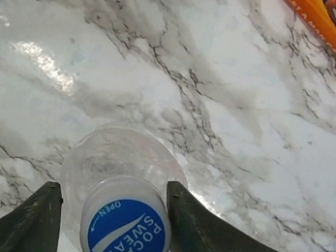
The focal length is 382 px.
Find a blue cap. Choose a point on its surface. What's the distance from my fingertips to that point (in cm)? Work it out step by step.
Where the fingertips would meet: at (112, 190), depth ≈ 14.9 cm
Blue cap: at (126, 241), depth ≈ 11.8 cm
Forward = object depth − fingertip depth = 11.8 − 14.9 = -3.1 cm
Right of the fingertips ≈ 0.5 cm
Down from the fingertips ≈ 1.2 cm
Straight-line distance = √(forward² + right² + down²) = √((-3.1)² + 0.5² + 1.2²) = 3.4 cm
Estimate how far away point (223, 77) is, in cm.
33.2
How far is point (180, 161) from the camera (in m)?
0.333
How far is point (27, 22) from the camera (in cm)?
32.0
